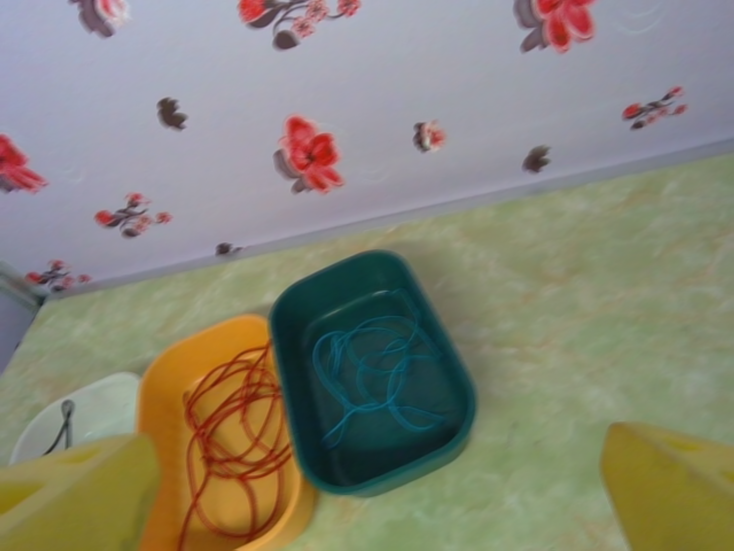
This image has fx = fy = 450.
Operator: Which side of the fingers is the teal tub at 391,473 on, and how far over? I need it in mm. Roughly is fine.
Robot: 15 mm right
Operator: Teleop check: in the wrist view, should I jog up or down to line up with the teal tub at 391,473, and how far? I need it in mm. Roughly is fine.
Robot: 216 mm down
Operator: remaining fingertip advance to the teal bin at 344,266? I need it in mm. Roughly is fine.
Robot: 398 mm
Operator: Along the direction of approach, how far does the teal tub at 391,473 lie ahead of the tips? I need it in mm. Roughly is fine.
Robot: 184 mm
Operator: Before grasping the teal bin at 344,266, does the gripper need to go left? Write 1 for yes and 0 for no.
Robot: 1
